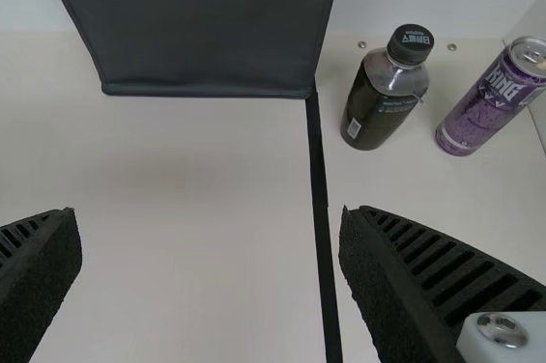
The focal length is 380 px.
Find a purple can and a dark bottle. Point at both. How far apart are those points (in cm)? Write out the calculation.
Purple can: pixel (498, 97), depth ≈ 40.2 cm
Dark bottle: pixel (387, 93), depth ≈ 39.7 cm
Gap across the image ≈ 12.2 cm
Depth gap = 40.2 - 39.7 = 0.5 cm
Straight-line distance = √(gap across the image² + depth gap²) = √(12.2² + 0.5²) = 12.2 cm
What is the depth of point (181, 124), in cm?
52.6
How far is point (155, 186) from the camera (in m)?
0.485
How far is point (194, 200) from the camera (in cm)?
47.8
